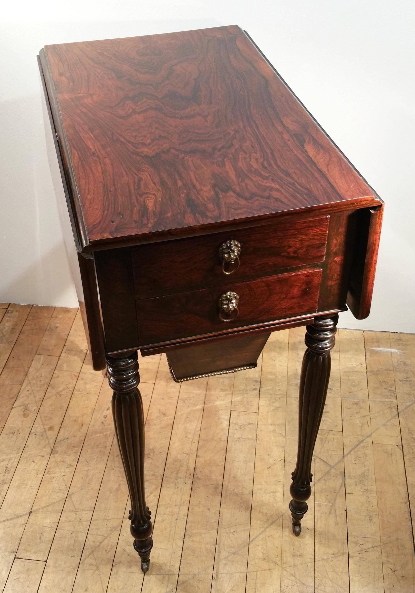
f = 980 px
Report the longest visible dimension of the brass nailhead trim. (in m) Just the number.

0.18

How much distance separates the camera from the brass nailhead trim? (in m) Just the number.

2.08

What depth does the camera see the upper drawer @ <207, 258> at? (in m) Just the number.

1.60

